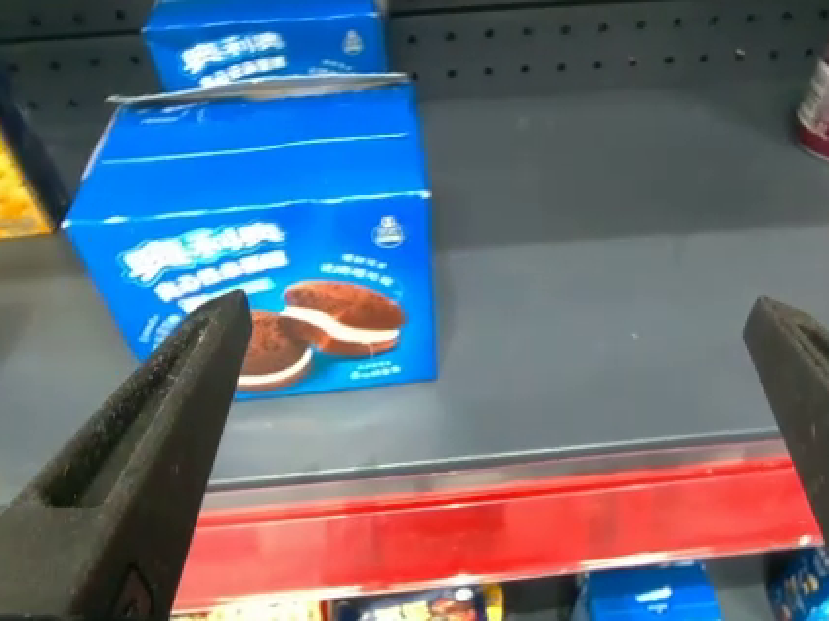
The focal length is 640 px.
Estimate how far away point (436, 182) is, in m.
0.341
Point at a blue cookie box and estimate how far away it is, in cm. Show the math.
Location: (272, 225)
Endpoints: (76, 250), (431, 228)
Apparent span = sqrt((431 - 76)**2 + (250 - 228)**2) = 356 px
Real span ~ 10.4 cm
Distance from the camera = focal length * real span / apparent span = 640 * 10.4 / 356 = 18.7 cm
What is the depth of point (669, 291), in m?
0.281
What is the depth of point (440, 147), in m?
0.363
